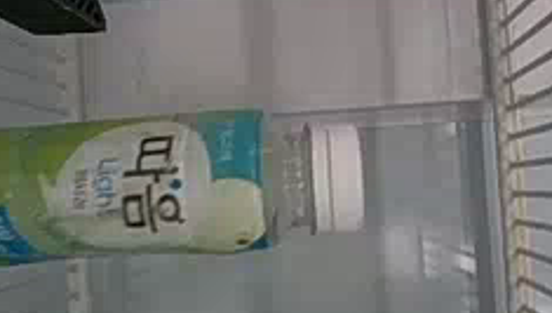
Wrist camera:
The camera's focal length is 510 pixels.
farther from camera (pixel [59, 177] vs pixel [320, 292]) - Pixel [320, 292].
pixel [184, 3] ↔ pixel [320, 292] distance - 21.3 cm.
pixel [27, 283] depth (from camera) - 34.3 cm.
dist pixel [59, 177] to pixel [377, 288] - 23.0 cm.
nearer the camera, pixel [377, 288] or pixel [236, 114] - Pixel [236, 114].
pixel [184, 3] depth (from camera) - 34.1 cm.
